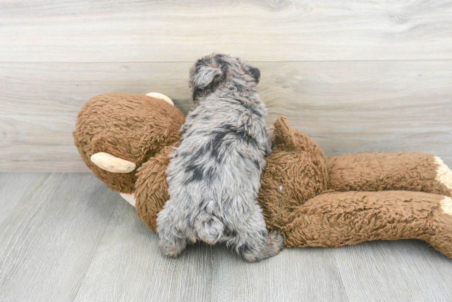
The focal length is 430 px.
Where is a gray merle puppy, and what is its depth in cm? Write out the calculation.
Pixel: (219, 164)
Edges: (214, 243), (227, 55)
Apparent span = √((227 - 214)² + (243 - 55)²) = 188 px
True span ≈ 26.0 cm
Distance from the camera = focal length · true span / apparent span = 430 · 26.0 / 188 = 59.5 cm
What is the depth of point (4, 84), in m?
0.755
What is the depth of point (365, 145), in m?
0.782
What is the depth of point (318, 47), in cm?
70.8
